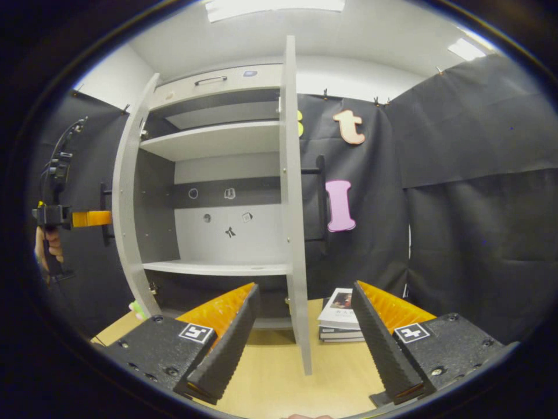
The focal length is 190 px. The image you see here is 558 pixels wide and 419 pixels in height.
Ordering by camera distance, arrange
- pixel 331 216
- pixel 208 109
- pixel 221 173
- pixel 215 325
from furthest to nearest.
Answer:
pixel 331 216 > pixel 221 173 > pixel 208 109 > pixel 215 325

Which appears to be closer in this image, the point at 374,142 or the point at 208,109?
the point at 208,109

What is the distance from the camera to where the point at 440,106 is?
0.524m

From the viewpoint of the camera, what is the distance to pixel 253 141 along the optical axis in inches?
22.36

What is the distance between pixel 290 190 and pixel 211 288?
2.488 ft

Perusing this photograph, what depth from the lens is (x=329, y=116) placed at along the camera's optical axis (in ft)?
3.277

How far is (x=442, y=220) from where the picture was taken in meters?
0.680

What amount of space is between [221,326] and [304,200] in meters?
0.877

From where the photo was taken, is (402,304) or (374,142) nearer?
(402,304)

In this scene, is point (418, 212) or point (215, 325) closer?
point (215, 325)

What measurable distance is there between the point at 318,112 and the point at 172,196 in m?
0.977

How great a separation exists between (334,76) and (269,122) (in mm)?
1119

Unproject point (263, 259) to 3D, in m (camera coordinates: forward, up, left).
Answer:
(0.730, -0.227, 0.066)

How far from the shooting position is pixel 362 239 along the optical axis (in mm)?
982

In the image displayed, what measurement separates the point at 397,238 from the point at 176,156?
1264mm

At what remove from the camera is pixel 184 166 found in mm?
715

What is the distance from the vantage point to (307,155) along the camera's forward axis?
3.187ft

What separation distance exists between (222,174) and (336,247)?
0.723 m

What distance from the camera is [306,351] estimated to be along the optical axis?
8.33 inches

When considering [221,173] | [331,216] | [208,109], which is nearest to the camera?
[208,109]

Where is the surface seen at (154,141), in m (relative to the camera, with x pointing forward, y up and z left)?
(0.446, 0.235, 0.394)

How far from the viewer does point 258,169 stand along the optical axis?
709mm

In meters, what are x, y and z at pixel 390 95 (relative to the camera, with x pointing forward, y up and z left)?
(0.967, 0.998, -0.800)
